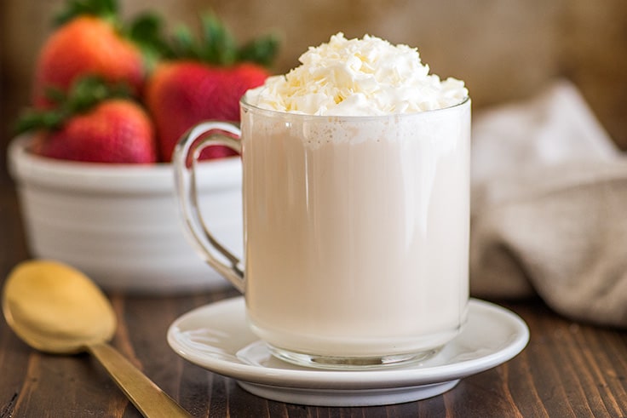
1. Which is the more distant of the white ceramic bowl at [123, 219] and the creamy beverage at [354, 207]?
the white ceramic bowl
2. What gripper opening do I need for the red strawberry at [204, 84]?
Somewhere near 49 millimeters.
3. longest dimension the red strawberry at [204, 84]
Best guess, 75 millimeters.
